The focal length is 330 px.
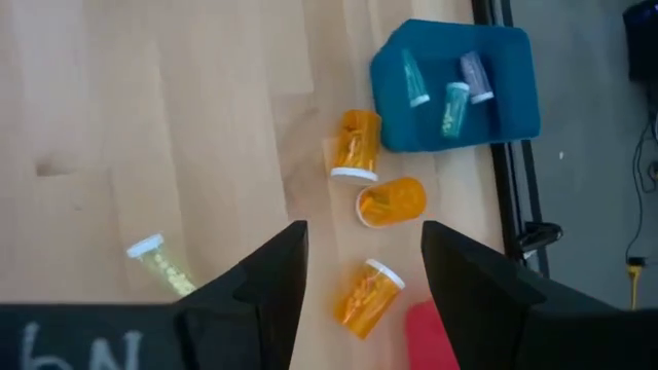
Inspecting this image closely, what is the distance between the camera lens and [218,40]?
0.309 m

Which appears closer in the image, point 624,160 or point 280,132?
point 280,132

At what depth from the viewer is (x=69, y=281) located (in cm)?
25.1

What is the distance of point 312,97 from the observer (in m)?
0.345

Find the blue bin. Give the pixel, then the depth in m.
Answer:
(432, 122), 0.407 m

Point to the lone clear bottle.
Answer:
[159, 261]

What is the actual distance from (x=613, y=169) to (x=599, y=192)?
20.5 cm

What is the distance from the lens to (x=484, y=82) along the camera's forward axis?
417 millimetres

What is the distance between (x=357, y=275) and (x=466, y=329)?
11.35 inches

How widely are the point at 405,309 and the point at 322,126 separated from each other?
226 millimetres

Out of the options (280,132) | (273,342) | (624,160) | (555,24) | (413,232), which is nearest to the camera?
(273,342)

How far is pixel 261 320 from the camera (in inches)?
2.52

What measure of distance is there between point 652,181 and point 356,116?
266.5 centimetres

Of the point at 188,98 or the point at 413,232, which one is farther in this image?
the point at 413,232

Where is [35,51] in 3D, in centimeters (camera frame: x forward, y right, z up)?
(25.1, -22.3, 10.1)

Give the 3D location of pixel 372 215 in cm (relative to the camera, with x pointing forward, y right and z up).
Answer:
(33.7, 4.5, -3.1)

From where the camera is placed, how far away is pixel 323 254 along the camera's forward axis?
34.0 centimetres

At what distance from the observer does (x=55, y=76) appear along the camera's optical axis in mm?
255

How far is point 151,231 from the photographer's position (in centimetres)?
27.7
